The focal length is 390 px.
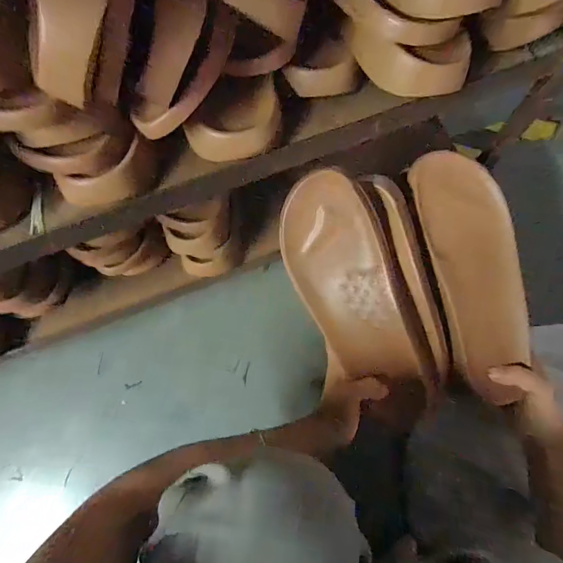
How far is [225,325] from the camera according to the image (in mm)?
627

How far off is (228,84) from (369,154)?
0.312m

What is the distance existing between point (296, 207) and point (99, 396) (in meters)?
0.469

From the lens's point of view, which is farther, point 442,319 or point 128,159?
point 442,319

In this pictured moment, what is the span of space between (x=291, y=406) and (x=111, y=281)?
34.4 cm

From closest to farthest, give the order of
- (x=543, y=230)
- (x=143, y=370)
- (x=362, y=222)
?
1. (x=362, y=222)
2. (x=143, y=370)
3. (x=543, y=230)

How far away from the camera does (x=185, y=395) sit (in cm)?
61.7

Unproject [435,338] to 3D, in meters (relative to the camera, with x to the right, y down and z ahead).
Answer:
(0.169, 0.062, 0.422)

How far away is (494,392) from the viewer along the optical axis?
428 millimetres

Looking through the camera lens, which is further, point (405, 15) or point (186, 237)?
point (186, 237)

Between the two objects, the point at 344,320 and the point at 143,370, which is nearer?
the point at 344,320

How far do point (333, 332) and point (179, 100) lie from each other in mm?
269

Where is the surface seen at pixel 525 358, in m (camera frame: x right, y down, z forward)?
(0.272, 0.086, 0.428)

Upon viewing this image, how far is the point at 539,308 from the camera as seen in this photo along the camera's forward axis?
940 millimetres

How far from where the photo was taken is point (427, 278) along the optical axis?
1.399 feet

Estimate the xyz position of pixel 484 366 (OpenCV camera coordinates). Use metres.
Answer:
(0.234, 0.098, 0.444)

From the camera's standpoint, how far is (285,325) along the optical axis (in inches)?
25.28

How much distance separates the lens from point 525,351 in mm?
430

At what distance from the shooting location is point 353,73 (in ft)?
1.084

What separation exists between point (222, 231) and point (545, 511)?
0.484m

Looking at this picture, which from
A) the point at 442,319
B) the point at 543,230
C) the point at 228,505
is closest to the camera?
the point at 228,505

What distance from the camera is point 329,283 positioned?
41.5 cm

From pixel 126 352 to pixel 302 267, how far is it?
381 millimetres
